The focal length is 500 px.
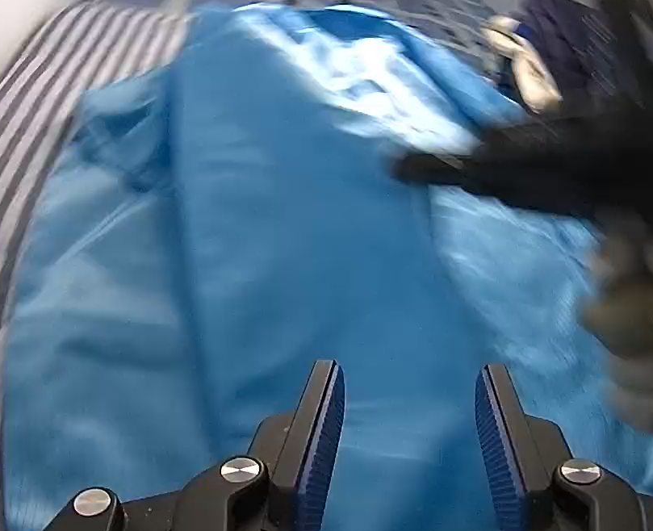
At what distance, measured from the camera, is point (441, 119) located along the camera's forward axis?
0.59m

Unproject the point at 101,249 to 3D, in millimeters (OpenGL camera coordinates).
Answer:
(-153, 10, -311)

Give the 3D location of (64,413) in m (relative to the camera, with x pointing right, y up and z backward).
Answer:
(-0.143, -0.078, -0.231)

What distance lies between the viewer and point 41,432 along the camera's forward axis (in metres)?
0.22

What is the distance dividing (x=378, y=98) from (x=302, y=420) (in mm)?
532

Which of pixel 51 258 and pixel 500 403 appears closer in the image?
pixel 500 403

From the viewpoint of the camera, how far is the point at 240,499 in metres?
0.07

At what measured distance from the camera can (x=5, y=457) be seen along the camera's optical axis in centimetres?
20.6

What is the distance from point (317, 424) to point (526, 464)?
4.1cm

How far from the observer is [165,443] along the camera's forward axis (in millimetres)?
241

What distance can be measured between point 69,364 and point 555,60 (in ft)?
2.16

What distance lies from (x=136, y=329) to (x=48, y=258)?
83 mm

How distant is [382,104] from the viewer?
1.855ft

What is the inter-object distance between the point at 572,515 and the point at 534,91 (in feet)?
2.24

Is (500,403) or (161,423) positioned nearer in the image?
(500,403)

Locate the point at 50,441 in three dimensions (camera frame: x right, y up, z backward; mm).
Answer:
(-148, -90, -219)

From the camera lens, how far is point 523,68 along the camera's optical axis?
0.66 meters

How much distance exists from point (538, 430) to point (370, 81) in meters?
0.57

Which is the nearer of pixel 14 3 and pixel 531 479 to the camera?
pixel 531 479

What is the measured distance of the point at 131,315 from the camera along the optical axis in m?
0.28

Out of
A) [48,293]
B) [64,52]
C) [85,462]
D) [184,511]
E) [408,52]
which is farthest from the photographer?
[408,52]

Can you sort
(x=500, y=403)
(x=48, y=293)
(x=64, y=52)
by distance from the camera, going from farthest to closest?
1. (x=64, y=52)
2. (x=48, y=293)
3. (x=500, y=403)

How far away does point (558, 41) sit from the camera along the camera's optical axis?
588 millimetres
